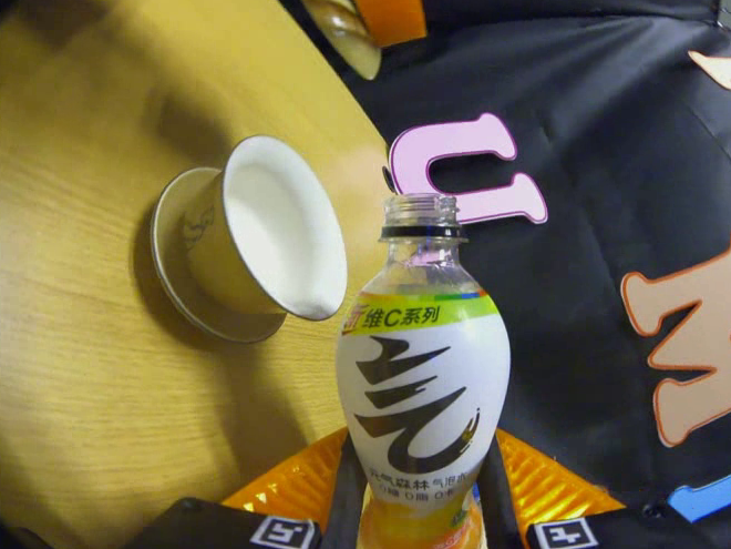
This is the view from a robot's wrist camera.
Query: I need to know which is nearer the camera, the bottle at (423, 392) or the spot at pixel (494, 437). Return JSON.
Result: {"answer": "bottle at (423, 392)"}
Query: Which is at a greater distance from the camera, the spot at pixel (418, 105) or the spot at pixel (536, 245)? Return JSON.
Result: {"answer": "spot at pixel (418, 105)"}
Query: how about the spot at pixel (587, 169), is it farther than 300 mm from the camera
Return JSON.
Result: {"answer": true}
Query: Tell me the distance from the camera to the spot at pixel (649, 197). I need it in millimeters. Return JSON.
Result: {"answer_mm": 538}
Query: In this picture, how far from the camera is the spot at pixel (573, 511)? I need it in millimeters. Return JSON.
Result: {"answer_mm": 66}
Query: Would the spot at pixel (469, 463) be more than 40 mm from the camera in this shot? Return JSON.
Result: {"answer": true}
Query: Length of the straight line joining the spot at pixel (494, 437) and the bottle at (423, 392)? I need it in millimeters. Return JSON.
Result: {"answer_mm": 51}
